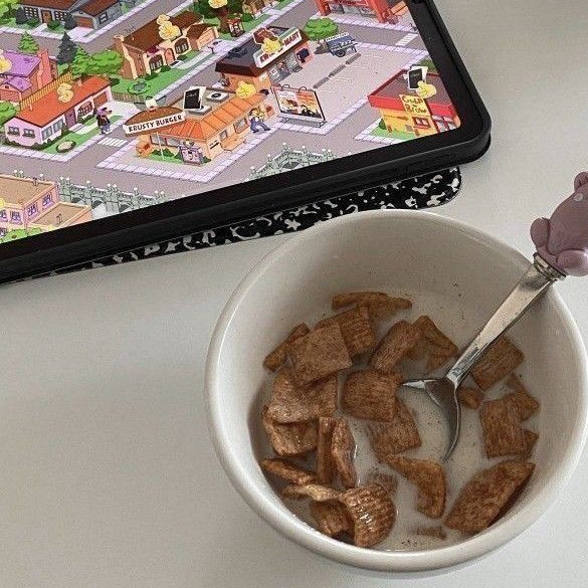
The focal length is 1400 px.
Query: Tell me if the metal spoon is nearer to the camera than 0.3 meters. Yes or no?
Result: no
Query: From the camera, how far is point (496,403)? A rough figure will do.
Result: Close to 0.56 meters.
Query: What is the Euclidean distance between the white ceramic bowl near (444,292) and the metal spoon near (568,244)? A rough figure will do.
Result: Best guess: 0.09 meters.
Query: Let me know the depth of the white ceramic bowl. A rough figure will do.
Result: It's 0.59 meters away.
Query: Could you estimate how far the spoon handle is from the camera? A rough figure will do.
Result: Roughly 0.54 meters from the viewpoint.
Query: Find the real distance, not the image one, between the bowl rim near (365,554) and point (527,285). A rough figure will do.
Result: About 0.12 meters, straight-line.
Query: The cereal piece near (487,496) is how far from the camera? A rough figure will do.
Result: That's 0.53 meters.
